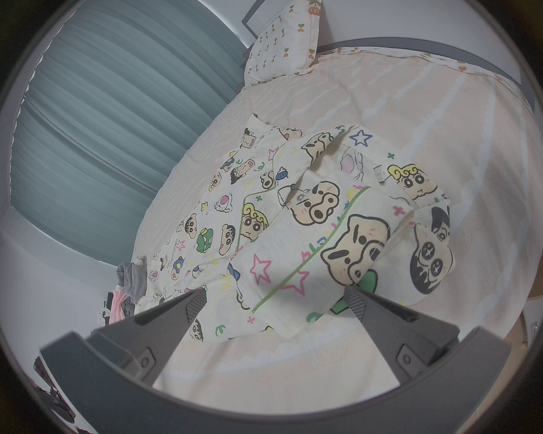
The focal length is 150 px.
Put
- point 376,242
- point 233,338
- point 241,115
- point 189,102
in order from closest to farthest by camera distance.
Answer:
point 376,242
point 233,338
point 241,115
point 189,102

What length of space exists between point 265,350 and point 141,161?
1739 millimetres

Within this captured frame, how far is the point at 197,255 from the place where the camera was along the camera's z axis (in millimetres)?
256

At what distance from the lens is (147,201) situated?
4.430 ft

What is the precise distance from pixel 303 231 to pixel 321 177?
0.259 ft

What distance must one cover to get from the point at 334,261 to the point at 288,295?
42 millimetres

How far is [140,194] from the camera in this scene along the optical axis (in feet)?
4.163

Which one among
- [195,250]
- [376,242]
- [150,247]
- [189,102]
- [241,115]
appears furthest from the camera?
[189,102]

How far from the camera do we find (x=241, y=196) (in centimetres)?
22.7

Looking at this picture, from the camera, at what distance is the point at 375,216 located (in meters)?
0.091

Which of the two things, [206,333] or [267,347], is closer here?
[267,347]

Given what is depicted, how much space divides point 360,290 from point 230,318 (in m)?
0.141

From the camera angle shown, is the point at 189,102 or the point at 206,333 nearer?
the point at 206,333

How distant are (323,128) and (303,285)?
0.220m

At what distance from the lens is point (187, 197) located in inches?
17.55

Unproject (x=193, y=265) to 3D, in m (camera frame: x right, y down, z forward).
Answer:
(-0.145, 0.091, 0.248)

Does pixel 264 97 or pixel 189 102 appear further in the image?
pixel 189 102

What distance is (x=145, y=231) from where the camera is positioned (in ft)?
2.684

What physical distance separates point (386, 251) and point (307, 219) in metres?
0.066

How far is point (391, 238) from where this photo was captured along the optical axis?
8.3 centimetres

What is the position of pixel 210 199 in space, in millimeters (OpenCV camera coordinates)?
(-133, -39, 305)

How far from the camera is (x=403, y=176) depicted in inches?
4.15

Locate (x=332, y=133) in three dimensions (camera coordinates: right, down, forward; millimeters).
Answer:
(75, -102, 155)
